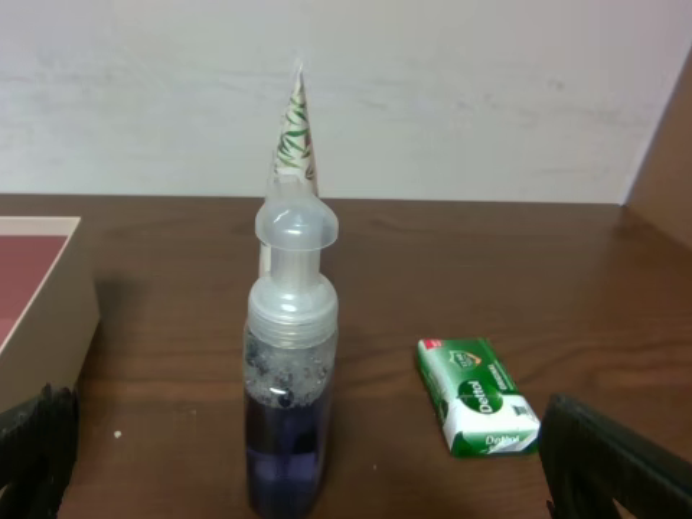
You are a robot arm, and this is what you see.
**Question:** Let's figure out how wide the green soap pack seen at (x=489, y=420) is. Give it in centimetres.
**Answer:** 5.4

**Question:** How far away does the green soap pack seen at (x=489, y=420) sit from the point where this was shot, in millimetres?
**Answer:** 282

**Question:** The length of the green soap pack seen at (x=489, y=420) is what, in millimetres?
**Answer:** 84

